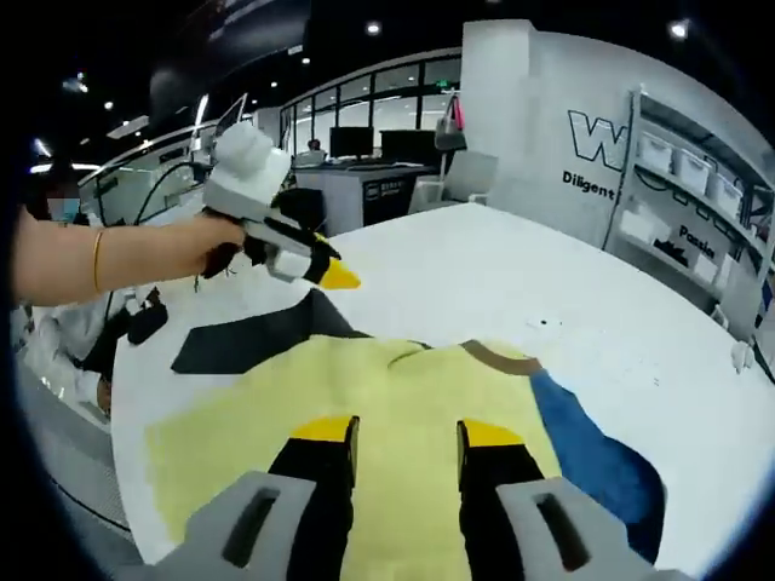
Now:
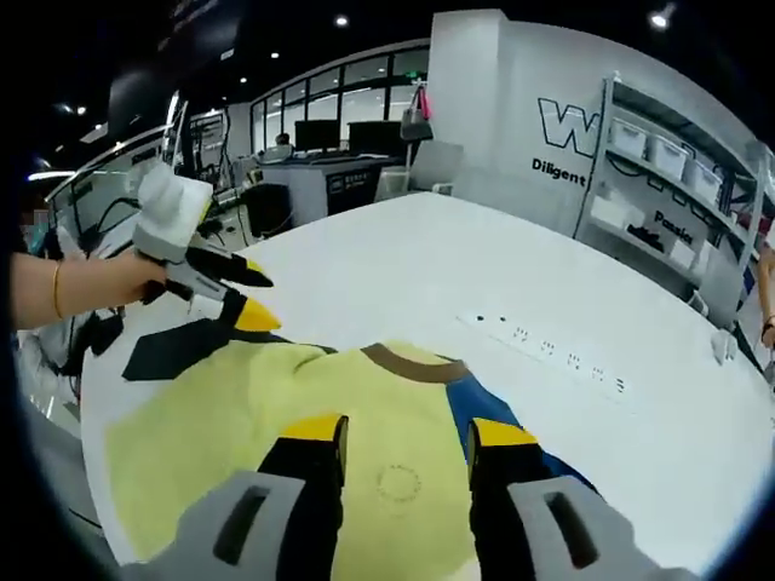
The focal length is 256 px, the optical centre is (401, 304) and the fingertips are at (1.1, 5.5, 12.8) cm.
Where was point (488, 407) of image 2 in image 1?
[561, 398]
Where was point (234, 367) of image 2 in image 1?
[315, 361]
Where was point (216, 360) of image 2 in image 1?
[293, 354]
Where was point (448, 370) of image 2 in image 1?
[528, 365]
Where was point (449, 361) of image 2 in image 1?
[528, 357]
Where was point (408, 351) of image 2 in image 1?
[499, 347]
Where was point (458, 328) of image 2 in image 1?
[527, 331]
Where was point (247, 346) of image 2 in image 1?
[331, 341]
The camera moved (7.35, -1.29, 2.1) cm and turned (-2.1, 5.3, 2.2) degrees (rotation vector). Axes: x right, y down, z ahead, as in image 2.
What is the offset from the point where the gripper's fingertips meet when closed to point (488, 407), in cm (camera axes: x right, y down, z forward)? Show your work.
Match in image 1: (561, 398)
Lens distortion: too large to triangulate
Depth by eye ≈ 21.6 cm
Right of the camera ≈ 8.1 cm
Down from the camera ≈ 9.7 cm
Offset = (right, down, depth) - fingertips = (8.1, 9.7, 21.6) - (1.1, 5.5, 12.8) = (7.0, 4.2, 8.8) cm
Between the fingers? no
